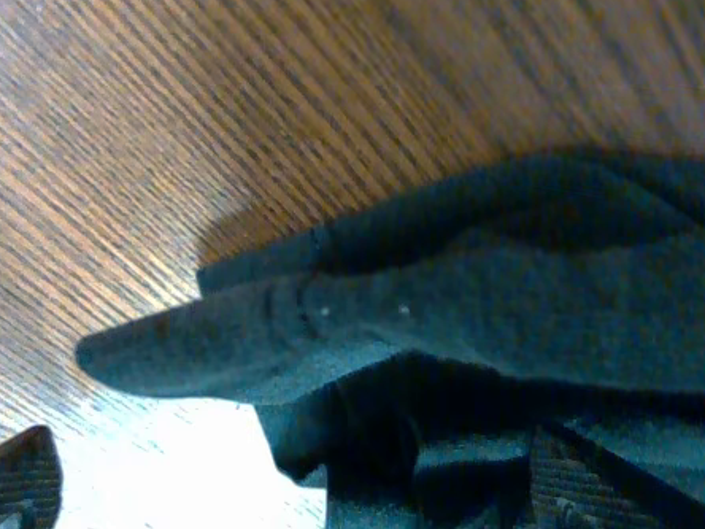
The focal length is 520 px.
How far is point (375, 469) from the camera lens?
4.01 inches

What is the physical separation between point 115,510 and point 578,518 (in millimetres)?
96

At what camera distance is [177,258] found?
0.288 ft

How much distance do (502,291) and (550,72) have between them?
1.40 inches

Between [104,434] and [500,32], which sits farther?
[104,434]

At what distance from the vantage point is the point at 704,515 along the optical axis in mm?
66

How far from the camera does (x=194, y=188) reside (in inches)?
3.26

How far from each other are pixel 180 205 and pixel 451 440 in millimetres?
66

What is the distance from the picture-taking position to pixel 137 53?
7.3cm

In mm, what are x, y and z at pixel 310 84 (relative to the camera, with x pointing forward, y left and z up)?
(79, 7, 27)

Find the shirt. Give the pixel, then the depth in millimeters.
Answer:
[505,301], 79 millimeters

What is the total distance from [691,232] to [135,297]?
95 millimetres

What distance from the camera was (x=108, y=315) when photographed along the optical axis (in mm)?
90

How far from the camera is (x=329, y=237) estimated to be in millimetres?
89

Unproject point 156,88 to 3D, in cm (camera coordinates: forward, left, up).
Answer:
(7.5, 3.0, 2.7)

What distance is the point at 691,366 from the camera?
0.293 ft
